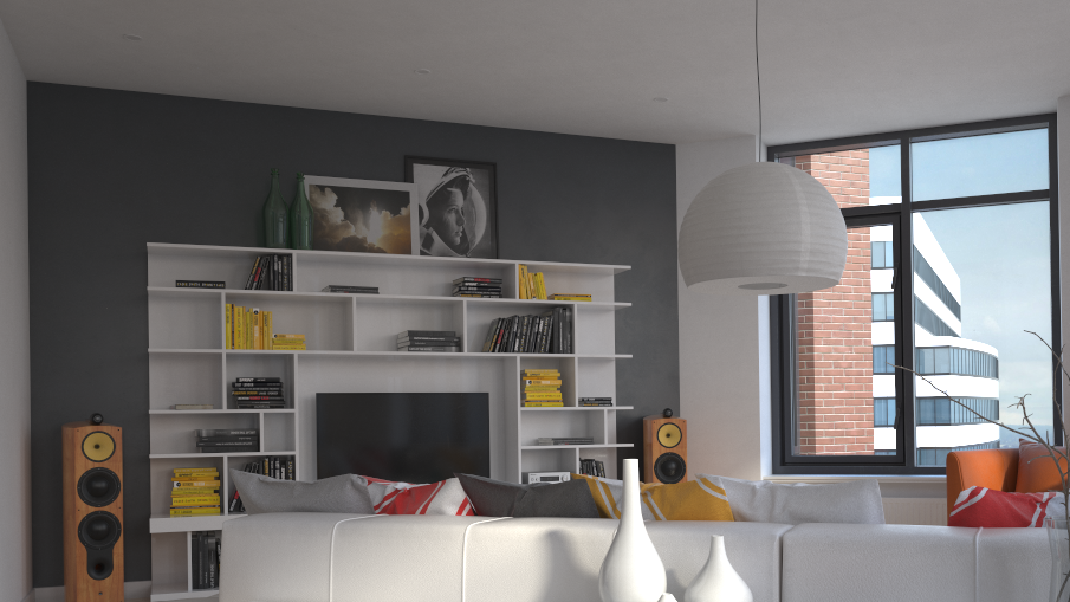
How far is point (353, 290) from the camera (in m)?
6.489
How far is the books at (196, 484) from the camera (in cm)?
618.7
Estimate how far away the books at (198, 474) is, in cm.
618.6
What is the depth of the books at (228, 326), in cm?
622.5
